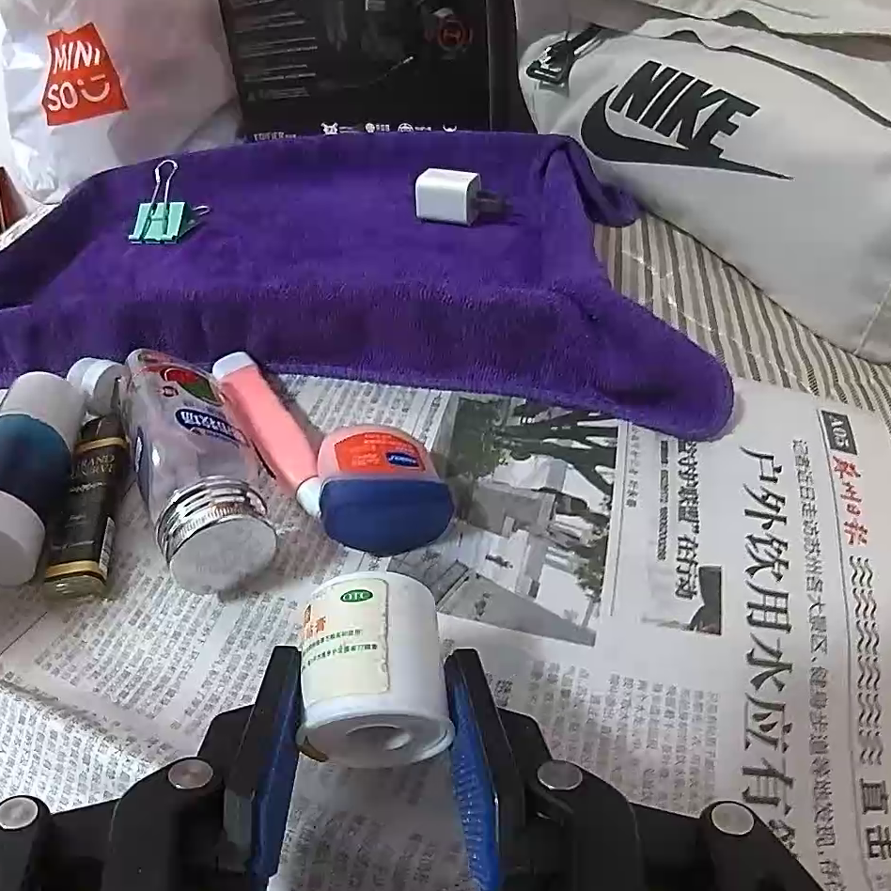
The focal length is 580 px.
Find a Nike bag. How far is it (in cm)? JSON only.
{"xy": [809, 186], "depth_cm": 16.9}
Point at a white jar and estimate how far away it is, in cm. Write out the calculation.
Position in the image: (370, 644)
Endpoints: (301, 671), (442, 668)
Apparent span = sqrt((442 - 301)^2 + (671 - 668)^2) = 141 px
Real span ≈ 2.6 cm
Depth = focal length * real span / apparent span = 580 * 2.6 / 141 = 10.7 cm
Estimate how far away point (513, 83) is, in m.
0.327
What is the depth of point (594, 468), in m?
0.172
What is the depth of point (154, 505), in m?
0.146
